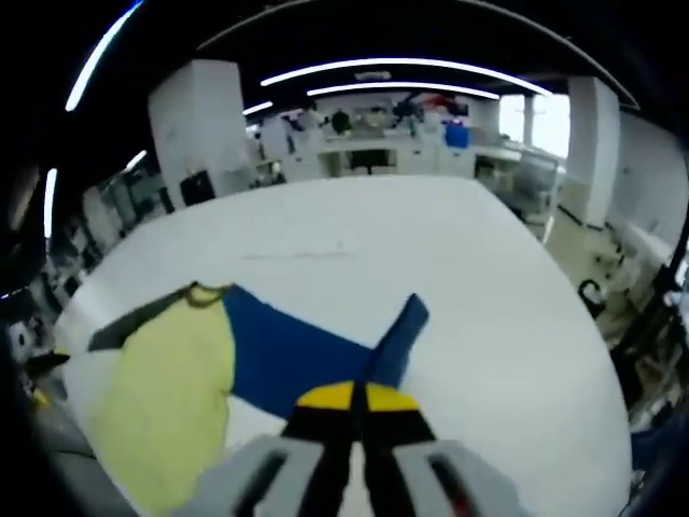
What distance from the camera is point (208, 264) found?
483mm

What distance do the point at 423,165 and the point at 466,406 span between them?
226.4cm

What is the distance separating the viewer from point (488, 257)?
388mm

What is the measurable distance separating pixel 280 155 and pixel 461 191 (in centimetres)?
211.6

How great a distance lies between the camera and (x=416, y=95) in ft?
14.60

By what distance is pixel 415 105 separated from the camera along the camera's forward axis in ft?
14.97

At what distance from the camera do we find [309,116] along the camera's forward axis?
131.11 inches

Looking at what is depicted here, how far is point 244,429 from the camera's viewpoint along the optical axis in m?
0.19

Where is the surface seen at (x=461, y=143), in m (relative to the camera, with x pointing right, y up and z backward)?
(1.133, 1.442, -1.895)

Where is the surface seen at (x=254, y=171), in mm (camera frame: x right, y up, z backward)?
(-1470, 1577, -2812)

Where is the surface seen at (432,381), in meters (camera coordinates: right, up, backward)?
(0.087, -0.116, -0.225)

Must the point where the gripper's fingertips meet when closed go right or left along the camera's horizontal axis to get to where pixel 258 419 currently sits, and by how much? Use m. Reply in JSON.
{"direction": "left", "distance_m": 0.120}

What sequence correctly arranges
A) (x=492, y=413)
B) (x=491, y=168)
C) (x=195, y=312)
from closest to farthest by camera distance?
1. (x=492, y=413)
2. (x=195, y=312)
3. (x=491, y=168)

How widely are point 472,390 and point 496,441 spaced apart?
0.230 ft

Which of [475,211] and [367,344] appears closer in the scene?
[367,344]

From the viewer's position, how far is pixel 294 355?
271 mm

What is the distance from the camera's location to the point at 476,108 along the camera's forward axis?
4167 mm

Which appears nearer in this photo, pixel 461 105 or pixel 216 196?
pixel 216 196

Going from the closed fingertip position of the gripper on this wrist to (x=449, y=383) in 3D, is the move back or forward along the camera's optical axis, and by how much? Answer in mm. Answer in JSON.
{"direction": "forward", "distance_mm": 92}

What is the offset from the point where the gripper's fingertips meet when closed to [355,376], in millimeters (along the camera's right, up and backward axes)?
(-10, -56, -115)

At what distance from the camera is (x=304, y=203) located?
710 mm

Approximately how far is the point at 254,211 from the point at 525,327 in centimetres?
83.4

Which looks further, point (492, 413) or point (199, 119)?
point (199, 119)

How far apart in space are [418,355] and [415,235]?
0.964 ft

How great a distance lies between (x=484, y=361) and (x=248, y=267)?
459 mm

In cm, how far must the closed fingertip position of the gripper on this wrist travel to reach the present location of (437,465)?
8.1

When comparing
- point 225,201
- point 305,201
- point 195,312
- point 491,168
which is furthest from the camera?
point 491,168
